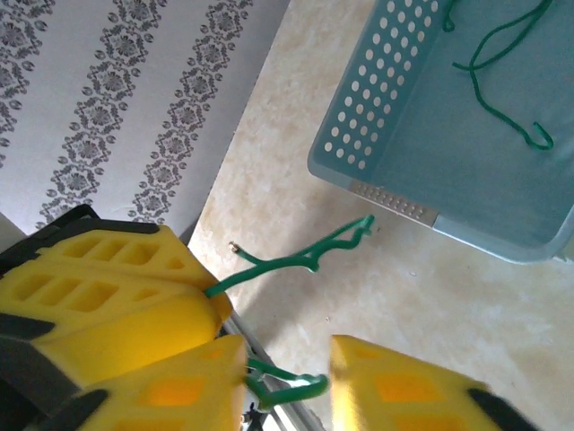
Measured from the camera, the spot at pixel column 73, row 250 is 11.4 cm away.
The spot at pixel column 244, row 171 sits 57.5 cm from the camera.
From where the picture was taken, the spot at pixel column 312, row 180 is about 43.9 cm away.
